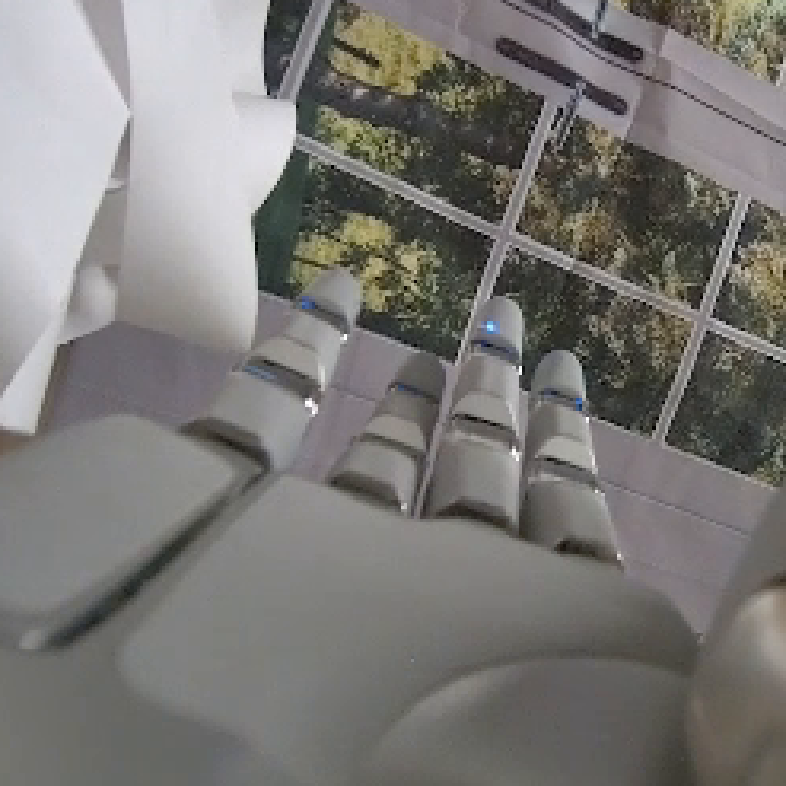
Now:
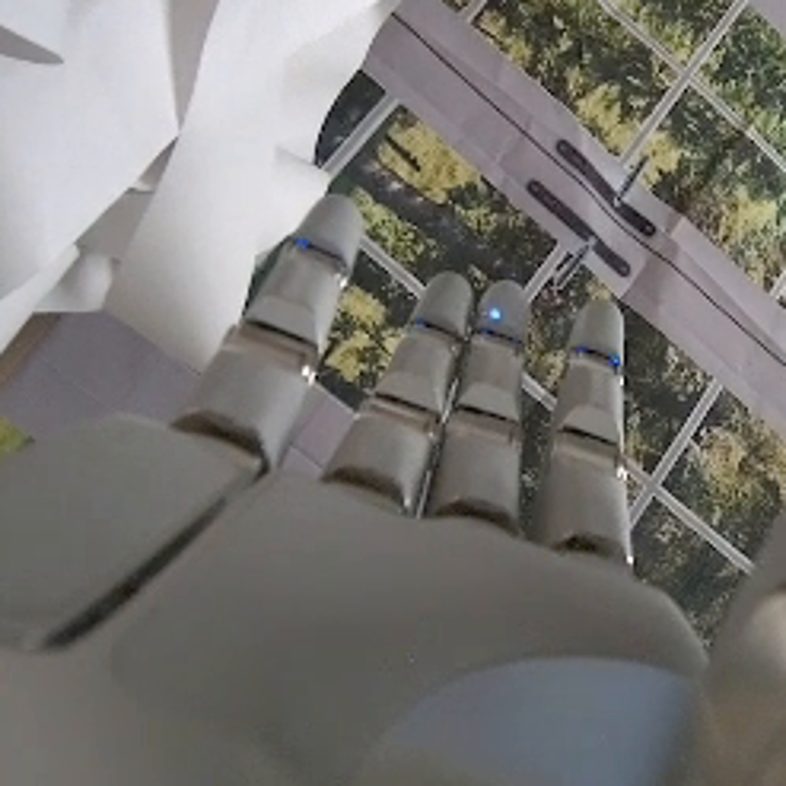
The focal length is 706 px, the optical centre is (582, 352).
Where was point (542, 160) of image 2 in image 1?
[504, 12]
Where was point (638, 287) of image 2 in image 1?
[639, 122]
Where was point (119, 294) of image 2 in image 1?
[127, 298]
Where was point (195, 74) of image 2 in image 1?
[124, 39]
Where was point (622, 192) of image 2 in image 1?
[597, 21]
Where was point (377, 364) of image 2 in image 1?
[398, 288]
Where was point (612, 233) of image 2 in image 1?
[598, 71]
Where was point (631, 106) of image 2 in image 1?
out of view
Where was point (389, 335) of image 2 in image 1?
[403, 253]
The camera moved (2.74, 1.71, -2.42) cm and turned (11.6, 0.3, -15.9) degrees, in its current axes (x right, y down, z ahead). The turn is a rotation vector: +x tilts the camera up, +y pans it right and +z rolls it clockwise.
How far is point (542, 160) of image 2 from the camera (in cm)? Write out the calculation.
Same point in image 1: (504, 12)
Lens distortion: small, but non-square pixels can throw off triangulation
Depth by eye ≈ 68.2 cm
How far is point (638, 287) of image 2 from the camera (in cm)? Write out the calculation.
Same point in image 1: (639, 122)
Lens distortion: small, but non-square pixels can throw off triangulation
Depth by eye ≈ 69.3 cm
